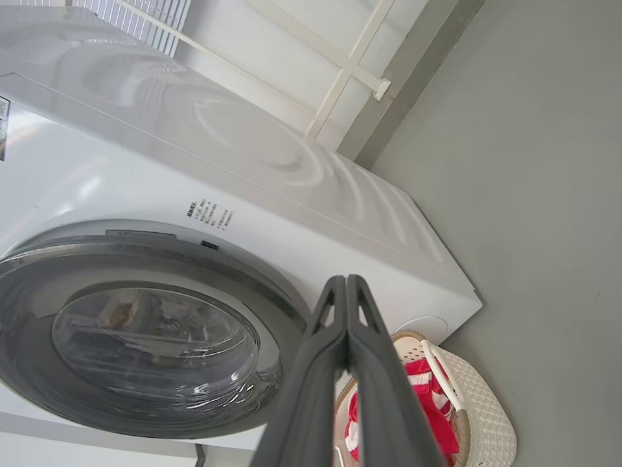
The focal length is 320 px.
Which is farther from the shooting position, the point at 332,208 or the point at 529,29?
the point at 529,29

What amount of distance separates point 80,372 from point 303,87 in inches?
40.74

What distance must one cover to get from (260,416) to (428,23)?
1.240 m

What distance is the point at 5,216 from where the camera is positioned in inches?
14.49

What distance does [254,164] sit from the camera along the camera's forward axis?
466mm

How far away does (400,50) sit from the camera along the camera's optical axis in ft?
3.689

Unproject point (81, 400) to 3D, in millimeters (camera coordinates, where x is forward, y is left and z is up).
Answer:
(539, 378, -276)

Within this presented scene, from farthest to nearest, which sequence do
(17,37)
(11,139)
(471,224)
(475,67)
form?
(475,67), (471,224), (17,37), (11,139)

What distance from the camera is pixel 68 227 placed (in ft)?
1.231

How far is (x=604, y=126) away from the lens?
1.458ft

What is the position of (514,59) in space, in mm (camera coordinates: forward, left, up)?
(691, -474, 408)

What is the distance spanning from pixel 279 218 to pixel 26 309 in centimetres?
33.3

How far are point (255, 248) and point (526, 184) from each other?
49.2cm

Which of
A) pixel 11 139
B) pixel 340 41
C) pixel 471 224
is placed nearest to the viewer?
pixel 11 139

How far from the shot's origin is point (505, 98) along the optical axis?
677mm

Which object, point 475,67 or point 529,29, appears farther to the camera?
point 475,67

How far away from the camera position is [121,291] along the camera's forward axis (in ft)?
1.431

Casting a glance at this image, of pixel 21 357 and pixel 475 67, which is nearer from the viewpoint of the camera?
pixel 21 357

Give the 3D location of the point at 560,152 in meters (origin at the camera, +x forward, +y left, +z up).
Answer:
(0.502, -0.427, 0.140)

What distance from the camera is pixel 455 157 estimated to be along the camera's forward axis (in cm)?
76.1

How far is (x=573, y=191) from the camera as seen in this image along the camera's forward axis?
1.496 feet

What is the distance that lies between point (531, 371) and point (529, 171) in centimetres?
34.6

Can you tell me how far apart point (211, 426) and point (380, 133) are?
0.963 metres
